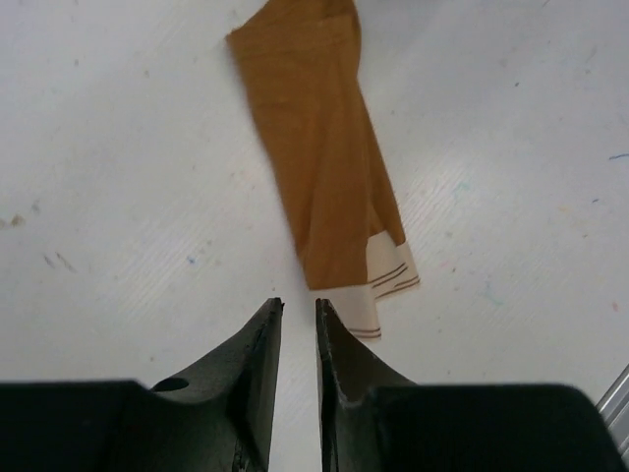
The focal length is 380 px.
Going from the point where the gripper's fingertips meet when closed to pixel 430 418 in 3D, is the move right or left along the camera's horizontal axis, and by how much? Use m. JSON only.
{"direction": "right", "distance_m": 0.018}

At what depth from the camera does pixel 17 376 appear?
26.5 centimetres

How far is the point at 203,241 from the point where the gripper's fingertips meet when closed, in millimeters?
153

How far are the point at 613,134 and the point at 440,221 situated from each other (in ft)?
0.580

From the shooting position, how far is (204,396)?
0.204 ft

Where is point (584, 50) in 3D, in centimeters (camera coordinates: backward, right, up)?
(-31.7, 22.1, 15.8)

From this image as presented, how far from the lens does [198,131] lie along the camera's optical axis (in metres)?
0.273

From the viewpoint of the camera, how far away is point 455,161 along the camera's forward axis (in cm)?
30.5

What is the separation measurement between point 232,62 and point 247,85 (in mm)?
22

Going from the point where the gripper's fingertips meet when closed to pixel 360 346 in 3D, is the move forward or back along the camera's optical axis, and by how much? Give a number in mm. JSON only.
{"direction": "back", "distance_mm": 48}

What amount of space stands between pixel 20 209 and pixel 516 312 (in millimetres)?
385

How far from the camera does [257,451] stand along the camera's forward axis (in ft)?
0.342

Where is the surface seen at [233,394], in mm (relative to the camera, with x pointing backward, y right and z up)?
(-77, -18, -31)

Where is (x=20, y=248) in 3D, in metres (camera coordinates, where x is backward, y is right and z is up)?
(-0.259, -0.206, -0.006)

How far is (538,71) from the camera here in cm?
31.2

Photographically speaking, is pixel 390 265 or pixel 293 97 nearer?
pixel 293 97

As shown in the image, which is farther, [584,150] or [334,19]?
[584,150]

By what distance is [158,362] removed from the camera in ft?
0.914

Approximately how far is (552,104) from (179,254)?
12.71 inches

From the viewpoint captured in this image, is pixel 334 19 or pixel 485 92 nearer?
pixel 334 19

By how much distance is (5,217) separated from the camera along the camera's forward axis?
257mm

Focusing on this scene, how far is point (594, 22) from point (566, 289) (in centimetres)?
22.6

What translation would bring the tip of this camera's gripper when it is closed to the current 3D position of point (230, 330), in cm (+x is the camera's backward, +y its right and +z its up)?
(-13.7, -5.9, -4.4)

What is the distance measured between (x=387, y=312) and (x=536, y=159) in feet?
0.584

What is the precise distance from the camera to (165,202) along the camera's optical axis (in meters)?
0.272
